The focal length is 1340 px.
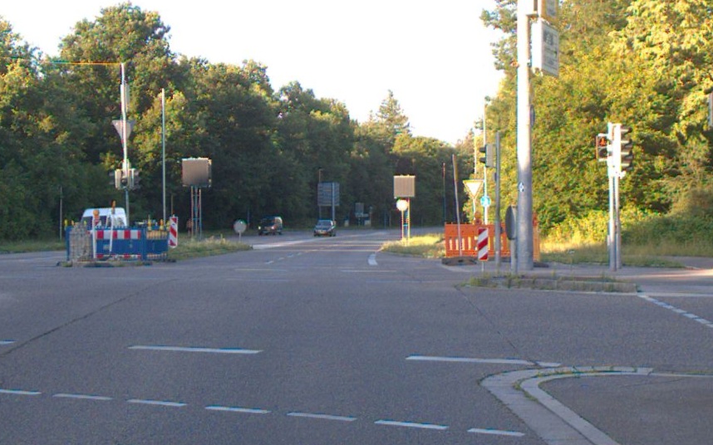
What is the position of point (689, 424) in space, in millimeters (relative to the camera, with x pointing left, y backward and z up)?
(-2310, -9382, -1337)

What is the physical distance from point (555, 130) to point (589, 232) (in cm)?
613

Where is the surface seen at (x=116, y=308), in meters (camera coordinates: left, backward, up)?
(3.53, -19.65, -1.20)

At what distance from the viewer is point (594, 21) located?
77939mm

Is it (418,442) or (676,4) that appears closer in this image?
(418,442)

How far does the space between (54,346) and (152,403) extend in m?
4.63

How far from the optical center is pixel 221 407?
10.0 meters

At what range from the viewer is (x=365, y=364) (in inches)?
495

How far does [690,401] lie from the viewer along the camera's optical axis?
10331 millimetres

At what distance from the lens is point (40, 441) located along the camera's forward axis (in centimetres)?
864

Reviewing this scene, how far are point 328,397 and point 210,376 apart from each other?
1683mm

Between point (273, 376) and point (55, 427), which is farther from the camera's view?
point (273, 376)

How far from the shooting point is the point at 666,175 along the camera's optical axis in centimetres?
6387

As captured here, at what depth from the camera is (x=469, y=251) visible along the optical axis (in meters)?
39.4

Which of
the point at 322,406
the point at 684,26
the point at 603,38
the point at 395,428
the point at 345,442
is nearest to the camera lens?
the point at 345,442

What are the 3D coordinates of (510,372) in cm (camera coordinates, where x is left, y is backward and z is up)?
(-139, -1222, -130)

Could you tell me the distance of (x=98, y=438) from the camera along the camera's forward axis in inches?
341

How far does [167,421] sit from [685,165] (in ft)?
183

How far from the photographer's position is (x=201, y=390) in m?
11.0

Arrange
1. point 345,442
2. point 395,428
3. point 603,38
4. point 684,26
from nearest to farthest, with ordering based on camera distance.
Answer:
point 345,442 < point 395,428 < point 684,26 < point 603,38

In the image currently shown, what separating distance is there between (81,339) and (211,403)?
5.39m

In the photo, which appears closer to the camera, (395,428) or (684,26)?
(395,428)

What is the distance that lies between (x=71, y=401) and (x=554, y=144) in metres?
51.5
